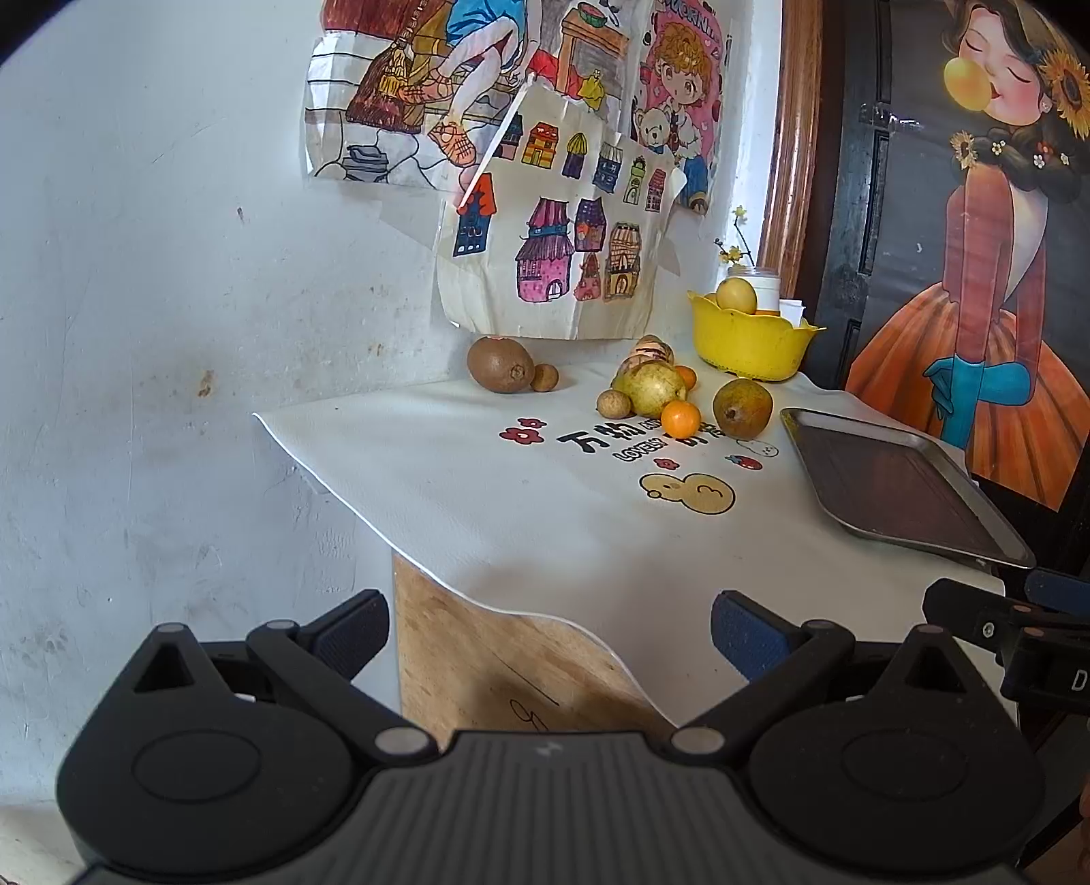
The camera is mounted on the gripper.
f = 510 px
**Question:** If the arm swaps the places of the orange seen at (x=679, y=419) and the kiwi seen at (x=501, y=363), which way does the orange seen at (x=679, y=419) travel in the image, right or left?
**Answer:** Left

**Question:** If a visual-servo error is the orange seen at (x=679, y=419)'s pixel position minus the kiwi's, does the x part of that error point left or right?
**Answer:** Right

